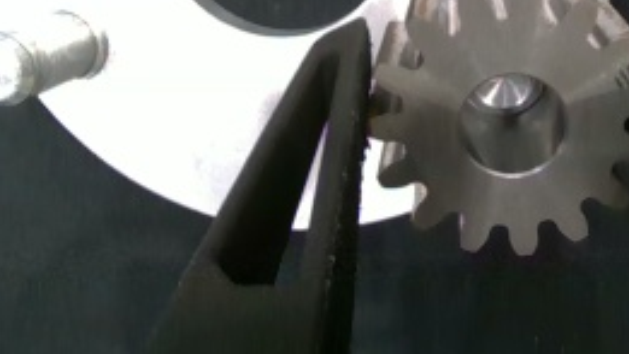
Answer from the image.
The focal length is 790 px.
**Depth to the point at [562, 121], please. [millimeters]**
About 105 mm

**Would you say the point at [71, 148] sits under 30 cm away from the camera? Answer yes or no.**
Yes

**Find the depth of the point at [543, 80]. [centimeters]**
About 10.2 cm

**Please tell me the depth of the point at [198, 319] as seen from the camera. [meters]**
About 0.078 m

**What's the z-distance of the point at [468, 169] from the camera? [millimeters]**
About 109 mm

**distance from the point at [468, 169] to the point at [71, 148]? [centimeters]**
About 11.7 cm

